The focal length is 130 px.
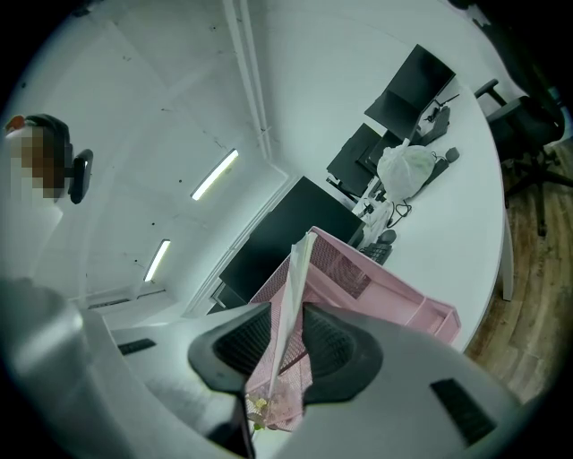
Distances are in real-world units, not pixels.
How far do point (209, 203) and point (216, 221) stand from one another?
47.6 cm

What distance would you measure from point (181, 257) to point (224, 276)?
11.613 feet

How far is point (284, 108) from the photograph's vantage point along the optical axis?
1803mm

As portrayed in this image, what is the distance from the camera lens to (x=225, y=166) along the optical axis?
6.813 ft

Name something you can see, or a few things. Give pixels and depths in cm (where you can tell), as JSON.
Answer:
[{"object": "organizer", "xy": [385, 292], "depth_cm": 30.6}, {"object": "notebook", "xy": [291, 288]}]

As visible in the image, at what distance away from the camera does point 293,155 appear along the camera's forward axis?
2863mm

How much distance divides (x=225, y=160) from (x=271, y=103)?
4.257 feet

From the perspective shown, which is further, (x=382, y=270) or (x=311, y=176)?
(x=311, y=176)

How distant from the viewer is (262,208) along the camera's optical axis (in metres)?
3.03

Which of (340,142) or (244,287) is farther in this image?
(340,142)

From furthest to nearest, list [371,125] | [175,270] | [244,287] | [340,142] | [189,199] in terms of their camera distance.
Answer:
[175,270]
[189,199]
[340,142]
[371,125]
[244,287]

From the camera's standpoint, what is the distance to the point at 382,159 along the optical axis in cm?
49.3

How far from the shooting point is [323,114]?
59.02 inches

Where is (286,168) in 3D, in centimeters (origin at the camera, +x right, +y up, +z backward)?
(-2.6, 154.5, -326.1)

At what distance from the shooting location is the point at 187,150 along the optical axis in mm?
1759

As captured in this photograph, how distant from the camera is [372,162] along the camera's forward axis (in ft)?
2.12

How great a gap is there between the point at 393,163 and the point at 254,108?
88.28 inches

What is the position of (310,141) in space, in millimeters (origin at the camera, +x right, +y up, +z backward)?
(409, 1570, -2132)
